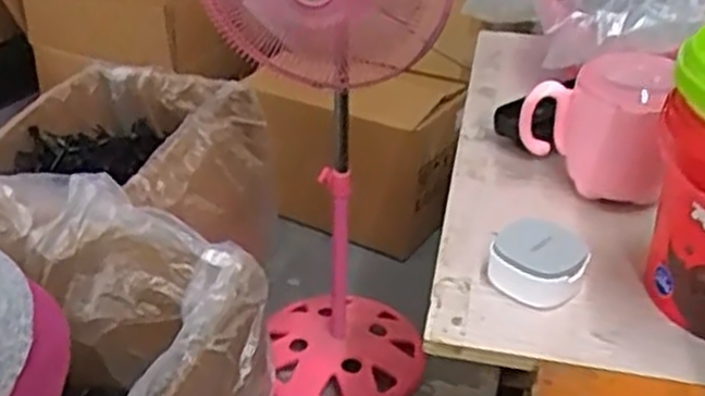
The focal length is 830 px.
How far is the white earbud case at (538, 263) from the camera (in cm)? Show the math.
Edge pixels: (486, 262), (588, 262)
True size: about 6.3 cm
Size in pixels = 588 - 486 = 102 px
Distance = focal length * true size / size in pixels = 830 * 6.3 / 102 = 51.3 cm
